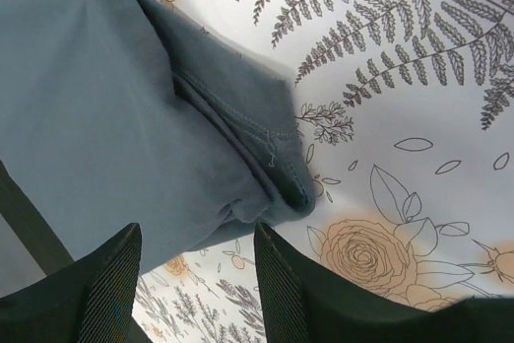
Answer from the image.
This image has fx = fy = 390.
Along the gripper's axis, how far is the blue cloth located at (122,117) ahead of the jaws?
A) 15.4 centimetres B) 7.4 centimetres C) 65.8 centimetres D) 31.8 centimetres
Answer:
B)
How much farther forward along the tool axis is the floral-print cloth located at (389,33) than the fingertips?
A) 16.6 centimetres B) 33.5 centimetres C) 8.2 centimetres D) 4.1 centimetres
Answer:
D)
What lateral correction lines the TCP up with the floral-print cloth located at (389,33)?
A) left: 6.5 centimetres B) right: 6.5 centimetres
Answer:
B)
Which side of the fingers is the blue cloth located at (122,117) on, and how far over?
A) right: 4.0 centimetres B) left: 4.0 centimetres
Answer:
B)
